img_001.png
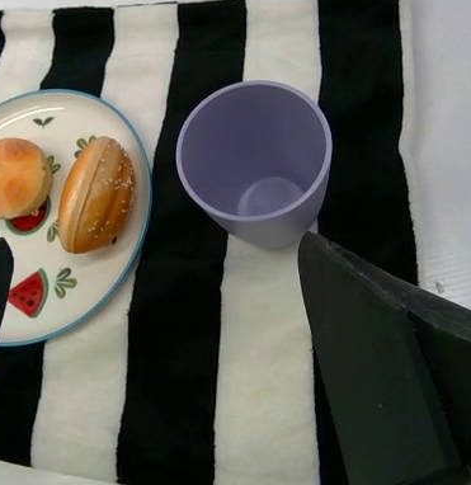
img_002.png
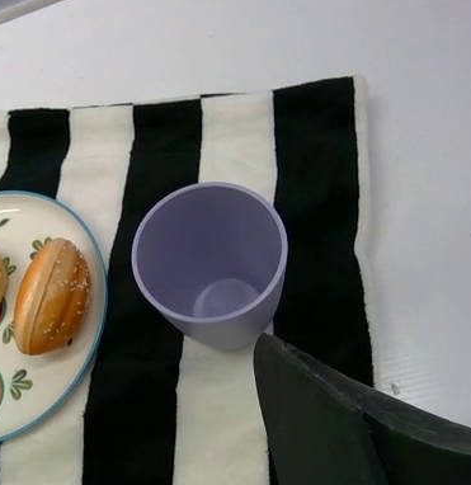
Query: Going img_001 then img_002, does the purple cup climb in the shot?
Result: no
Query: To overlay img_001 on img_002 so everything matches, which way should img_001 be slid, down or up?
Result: down
